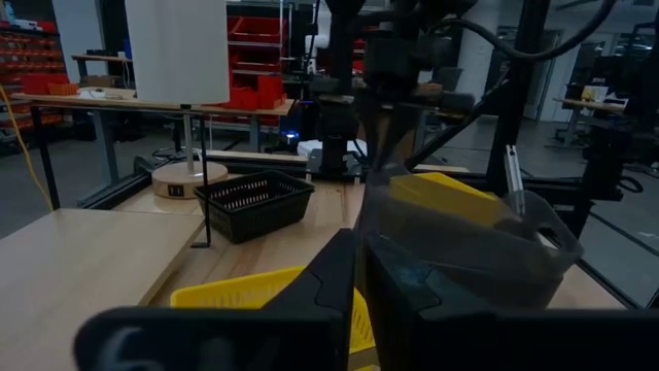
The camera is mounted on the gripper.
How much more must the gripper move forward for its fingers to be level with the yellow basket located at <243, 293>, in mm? Approx. 159 mm.
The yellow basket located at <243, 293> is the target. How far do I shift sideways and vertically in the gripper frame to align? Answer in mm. 93 mm to the left / 140 mm down.
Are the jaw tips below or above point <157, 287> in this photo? Above.
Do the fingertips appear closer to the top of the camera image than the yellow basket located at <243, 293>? Yes.
